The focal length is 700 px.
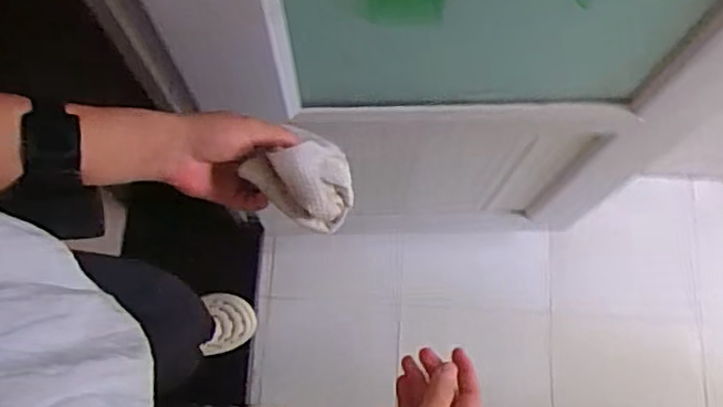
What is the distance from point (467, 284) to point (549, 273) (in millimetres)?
172

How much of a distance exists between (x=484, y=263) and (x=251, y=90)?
2.900ft

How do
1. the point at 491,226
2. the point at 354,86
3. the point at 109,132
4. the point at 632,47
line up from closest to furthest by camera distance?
the point at 109,132 → the point at 632,47 → the point at 354,86 → the point at 491,226

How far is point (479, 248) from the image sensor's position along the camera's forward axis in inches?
56.90

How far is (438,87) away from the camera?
784 mm

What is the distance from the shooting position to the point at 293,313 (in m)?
1.45

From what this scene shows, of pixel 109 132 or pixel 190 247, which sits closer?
pixel 109 132

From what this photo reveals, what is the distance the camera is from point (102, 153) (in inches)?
20.54

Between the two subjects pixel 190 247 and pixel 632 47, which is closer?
pixel 632 47

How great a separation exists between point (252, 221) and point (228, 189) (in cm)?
86.6

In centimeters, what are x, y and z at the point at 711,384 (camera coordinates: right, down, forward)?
(75.2, 38.8, 149.8)

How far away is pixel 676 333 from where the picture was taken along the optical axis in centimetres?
149.6

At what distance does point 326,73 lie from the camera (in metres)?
0.75

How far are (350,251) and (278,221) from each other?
0.537 ft

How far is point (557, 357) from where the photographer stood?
4.839 feet

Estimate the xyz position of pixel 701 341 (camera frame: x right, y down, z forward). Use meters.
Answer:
(0.729, 0.295, 1.496)

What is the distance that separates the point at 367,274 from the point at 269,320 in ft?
0.73

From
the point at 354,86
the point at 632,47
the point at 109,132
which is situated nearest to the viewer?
the point at 109,132

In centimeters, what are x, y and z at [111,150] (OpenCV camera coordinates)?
(-18.8, -3.9, 52.3)

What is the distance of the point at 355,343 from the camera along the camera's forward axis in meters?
1.43

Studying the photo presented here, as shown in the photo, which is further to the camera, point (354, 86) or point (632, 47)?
point (354, 86)

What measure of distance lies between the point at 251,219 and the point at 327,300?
23.0cm

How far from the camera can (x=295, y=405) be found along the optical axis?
1.39 m
